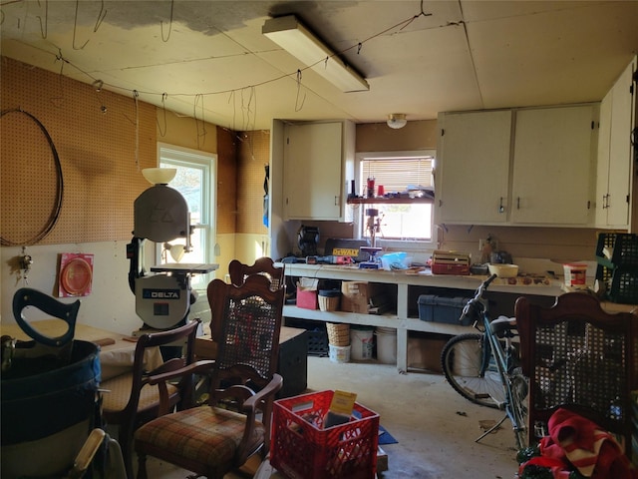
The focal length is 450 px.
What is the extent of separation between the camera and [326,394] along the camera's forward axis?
6.89 ft

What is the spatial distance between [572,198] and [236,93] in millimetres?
2895

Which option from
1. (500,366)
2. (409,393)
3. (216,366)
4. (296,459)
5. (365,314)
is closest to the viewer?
(296,459)

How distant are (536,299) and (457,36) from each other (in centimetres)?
262

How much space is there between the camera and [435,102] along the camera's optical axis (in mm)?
3756

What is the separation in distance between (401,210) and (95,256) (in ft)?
9.50

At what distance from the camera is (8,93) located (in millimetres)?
2896

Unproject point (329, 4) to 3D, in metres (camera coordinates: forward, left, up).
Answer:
(2.05, -0.05, 1.08)

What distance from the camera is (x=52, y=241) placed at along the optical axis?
10.5 feet

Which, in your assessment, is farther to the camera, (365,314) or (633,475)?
(365,314)

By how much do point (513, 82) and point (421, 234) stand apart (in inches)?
71.6

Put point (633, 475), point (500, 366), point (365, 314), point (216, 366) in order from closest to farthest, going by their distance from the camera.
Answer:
point (633, 475), point (216, 366), point (500, 366), point (365, 314)

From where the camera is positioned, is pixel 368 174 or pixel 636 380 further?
pixel 368 174

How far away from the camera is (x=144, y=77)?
10.5 ft

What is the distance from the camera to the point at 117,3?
209cm

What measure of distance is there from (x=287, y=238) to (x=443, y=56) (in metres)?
2.66

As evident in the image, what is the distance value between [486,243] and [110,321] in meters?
3.41

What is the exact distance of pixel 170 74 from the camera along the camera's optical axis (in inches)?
123

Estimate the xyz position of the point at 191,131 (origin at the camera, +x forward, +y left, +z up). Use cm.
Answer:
(453, 129, 110)

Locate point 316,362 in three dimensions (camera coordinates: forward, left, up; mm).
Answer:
(4125, 23, -1138)

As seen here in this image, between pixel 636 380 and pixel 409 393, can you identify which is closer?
pixel 636 380

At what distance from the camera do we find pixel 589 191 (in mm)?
3648

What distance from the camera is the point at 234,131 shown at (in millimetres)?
5195
